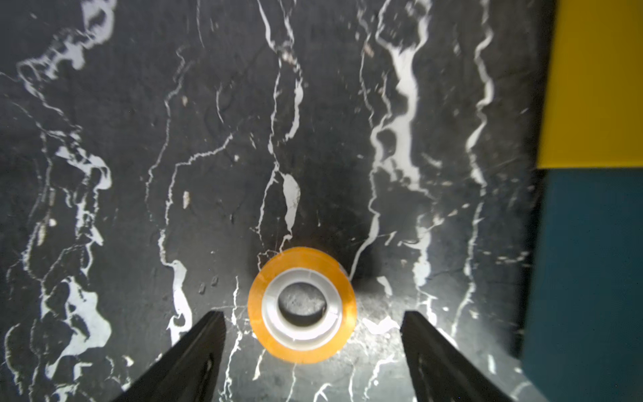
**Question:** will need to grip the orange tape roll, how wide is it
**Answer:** 2.0 inches

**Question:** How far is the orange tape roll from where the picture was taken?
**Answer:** 4.3 inches

